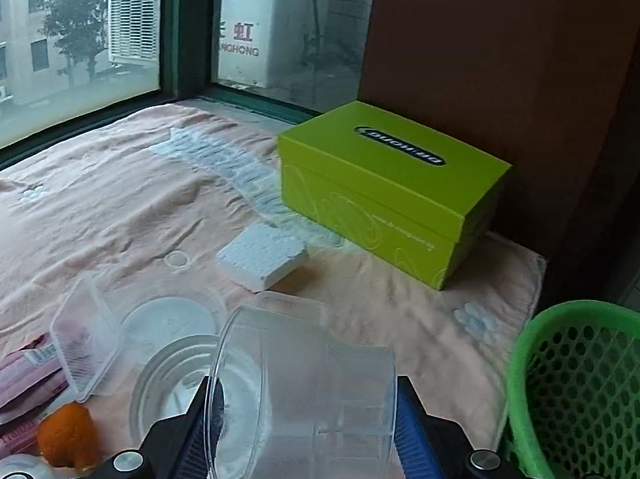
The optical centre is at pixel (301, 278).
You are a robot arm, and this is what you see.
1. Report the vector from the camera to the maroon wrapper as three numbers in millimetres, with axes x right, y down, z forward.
(-197, 74, 208)
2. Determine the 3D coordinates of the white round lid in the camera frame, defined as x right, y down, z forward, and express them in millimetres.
(-85, 62, 239)
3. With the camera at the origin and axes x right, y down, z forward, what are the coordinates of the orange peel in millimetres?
(-143, 91, 201)
